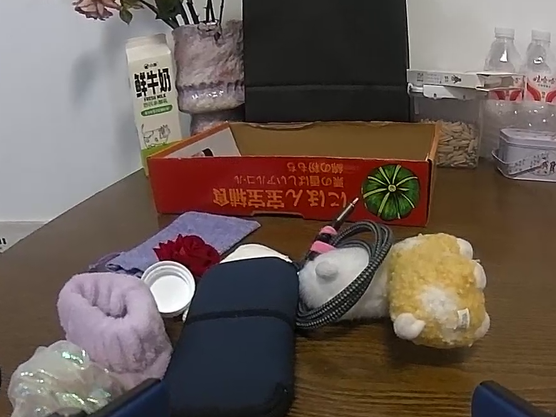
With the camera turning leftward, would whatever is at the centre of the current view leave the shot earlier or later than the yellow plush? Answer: later
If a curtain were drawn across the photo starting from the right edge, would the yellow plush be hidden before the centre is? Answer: yes
